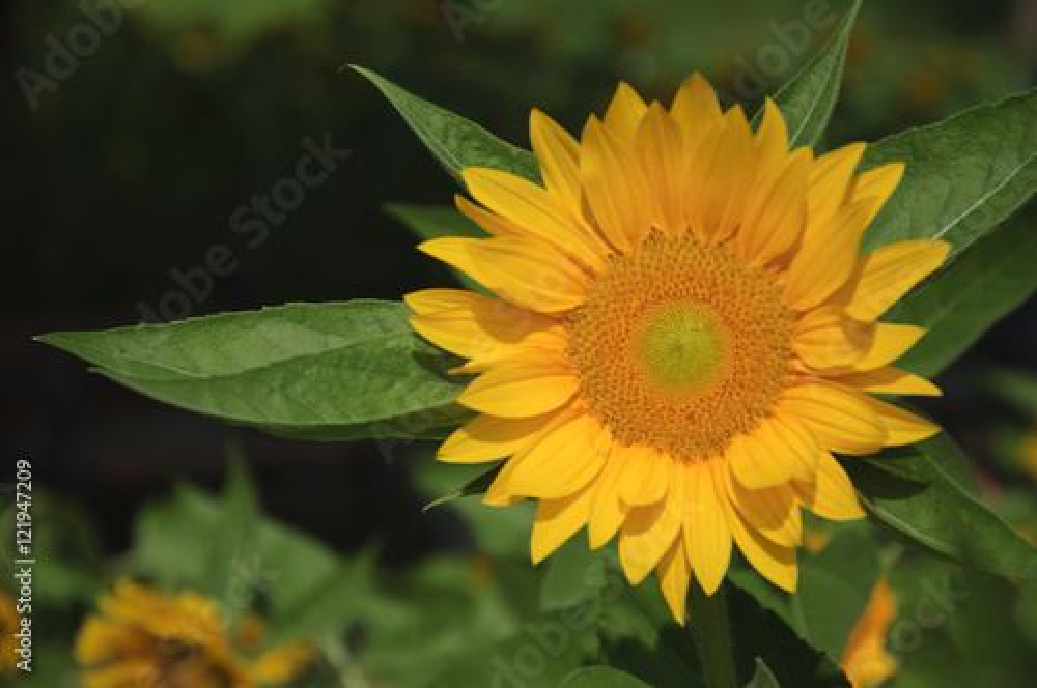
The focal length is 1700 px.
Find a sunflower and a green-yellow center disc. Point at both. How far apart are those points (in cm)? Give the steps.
Sunflower: at (677, 336), depth ≈ 48.9 cm
Green-yellow center disc: at (681, 345), depth ≈ 49.1 cm
Difference across the image ≈ 0.3 cm
Depth difference = 49.1 - 48.9 = 0.2 cm
Distance = √(difference across the image² + depth difference²) = √(0.3² + 0.2²) = 0.4 cm
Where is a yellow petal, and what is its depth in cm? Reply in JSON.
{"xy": [515, 270], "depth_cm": 46.2}
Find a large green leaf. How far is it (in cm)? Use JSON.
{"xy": [289, 367], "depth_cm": 42.8}
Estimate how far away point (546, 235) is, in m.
0.47
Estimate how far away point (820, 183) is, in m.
0.45
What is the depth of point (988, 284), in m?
0.57
